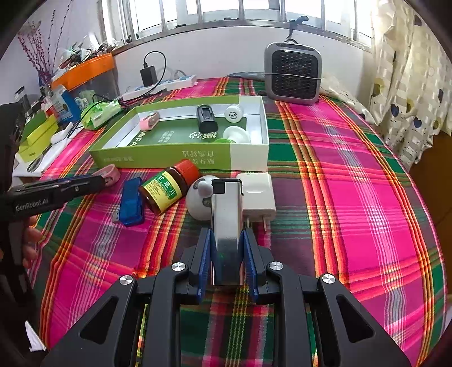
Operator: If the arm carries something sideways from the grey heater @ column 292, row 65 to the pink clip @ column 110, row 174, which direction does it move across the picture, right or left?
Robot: Left
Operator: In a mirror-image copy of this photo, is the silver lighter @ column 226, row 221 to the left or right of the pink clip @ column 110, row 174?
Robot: Left
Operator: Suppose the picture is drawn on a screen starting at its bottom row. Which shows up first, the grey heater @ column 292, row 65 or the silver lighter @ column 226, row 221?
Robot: The silver lighter
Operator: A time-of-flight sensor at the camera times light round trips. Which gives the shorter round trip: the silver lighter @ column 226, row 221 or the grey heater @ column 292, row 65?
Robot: The silver lighter
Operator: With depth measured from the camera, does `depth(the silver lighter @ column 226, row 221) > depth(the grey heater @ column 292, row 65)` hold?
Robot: No
